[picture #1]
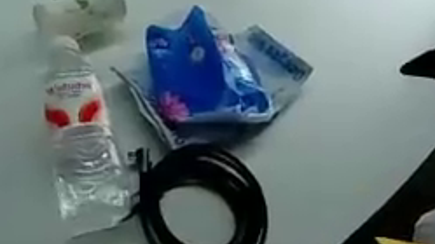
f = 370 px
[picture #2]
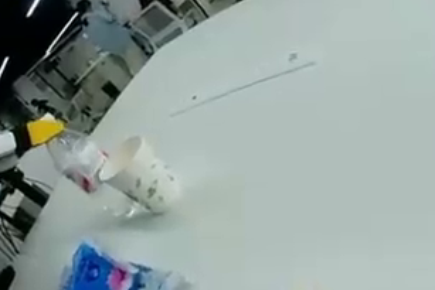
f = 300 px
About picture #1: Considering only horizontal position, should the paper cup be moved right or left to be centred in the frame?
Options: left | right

right

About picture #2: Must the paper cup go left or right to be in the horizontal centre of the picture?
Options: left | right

right

